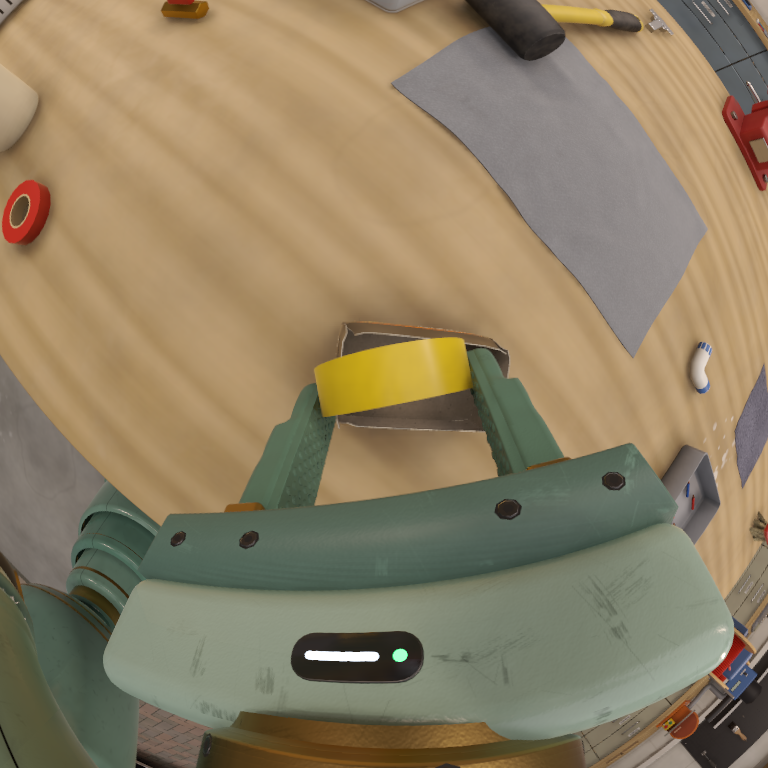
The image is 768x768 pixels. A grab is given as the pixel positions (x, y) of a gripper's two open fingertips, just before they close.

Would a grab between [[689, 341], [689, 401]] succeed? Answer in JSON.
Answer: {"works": false, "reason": "slips"}

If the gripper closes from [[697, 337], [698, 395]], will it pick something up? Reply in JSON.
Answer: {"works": true}

